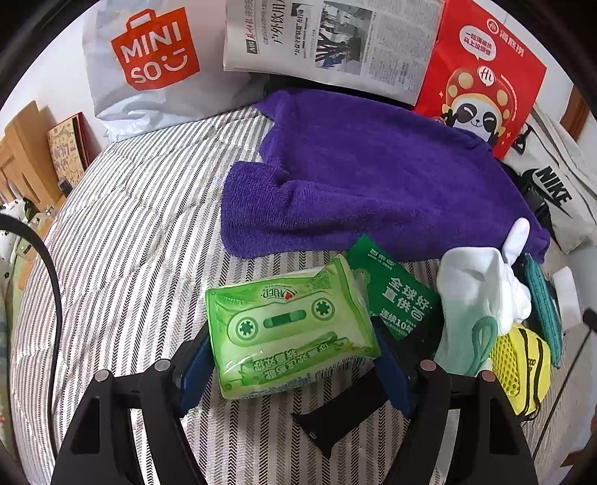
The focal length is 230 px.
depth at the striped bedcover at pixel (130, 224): 0.15 m
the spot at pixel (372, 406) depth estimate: 0.10 m
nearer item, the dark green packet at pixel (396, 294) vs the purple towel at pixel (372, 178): the dark green packet
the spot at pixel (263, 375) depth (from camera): 0.09 m
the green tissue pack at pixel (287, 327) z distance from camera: 0.09 m
